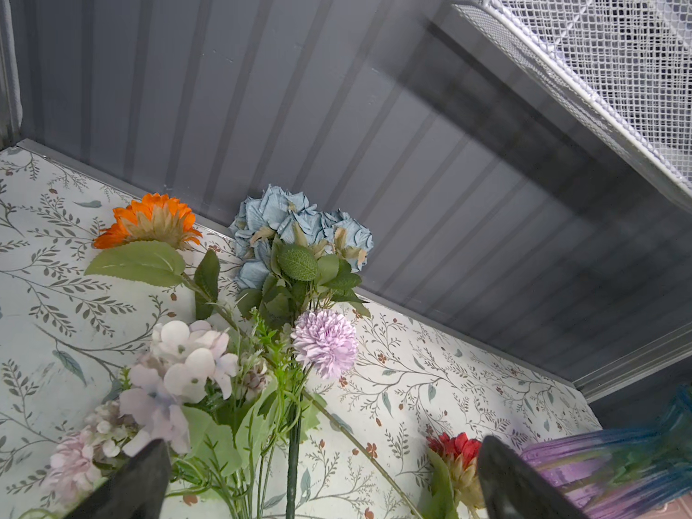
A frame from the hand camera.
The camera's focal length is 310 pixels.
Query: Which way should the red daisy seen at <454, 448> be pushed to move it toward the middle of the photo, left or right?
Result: Left.
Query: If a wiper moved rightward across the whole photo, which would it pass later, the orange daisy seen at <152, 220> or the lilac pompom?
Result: The lilac pompom.
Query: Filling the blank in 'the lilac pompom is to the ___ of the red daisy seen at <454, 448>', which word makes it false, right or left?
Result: Right.
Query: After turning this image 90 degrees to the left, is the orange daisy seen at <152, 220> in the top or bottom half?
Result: Bottom.
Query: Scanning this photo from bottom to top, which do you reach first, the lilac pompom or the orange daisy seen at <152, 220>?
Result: The lilac pompom.
